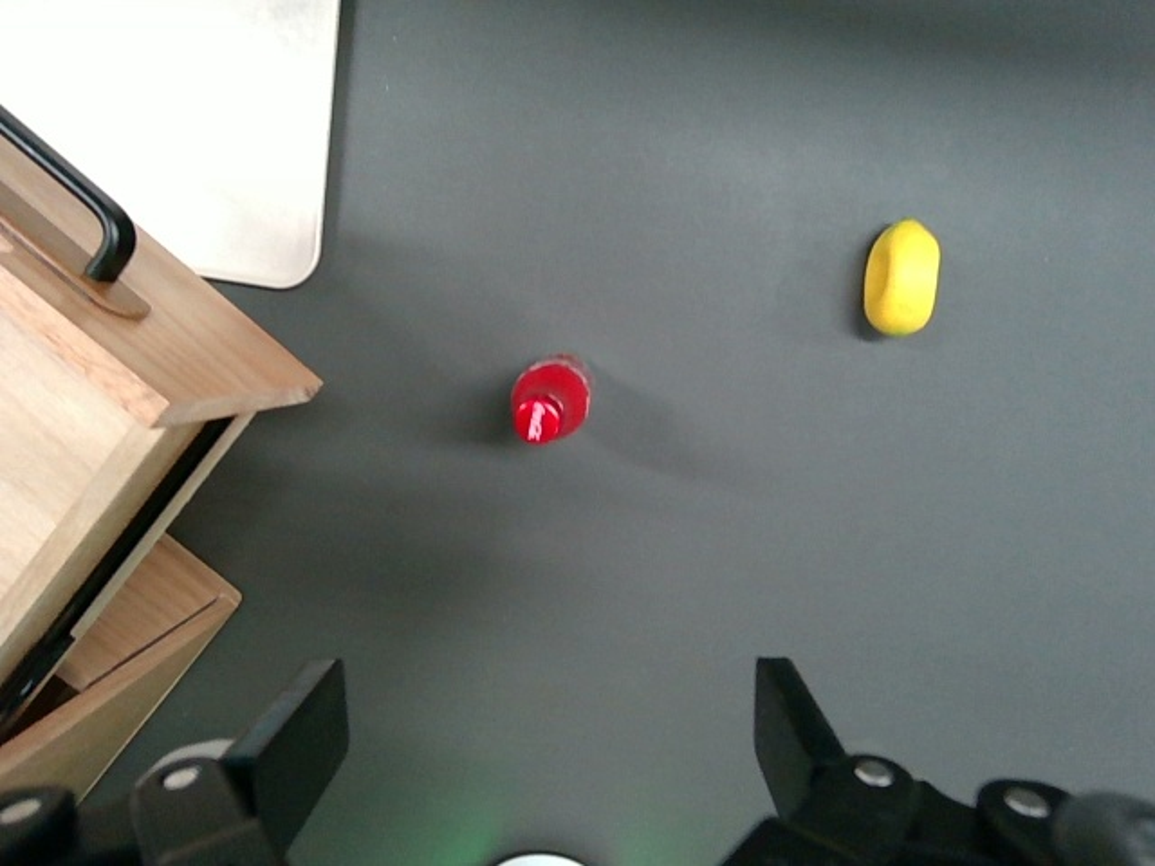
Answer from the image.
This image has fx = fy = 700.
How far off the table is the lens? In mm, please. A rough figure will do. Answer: 574
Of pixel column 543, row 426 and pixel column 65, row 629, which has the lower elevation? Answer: pixel column 543, row 426
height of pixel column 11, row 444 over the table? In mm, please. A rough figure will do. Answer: 213
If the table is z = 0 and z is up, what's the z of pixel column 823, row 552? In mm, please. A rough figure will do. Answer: 0
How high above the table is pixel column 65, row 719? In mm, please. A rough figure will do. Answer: 205
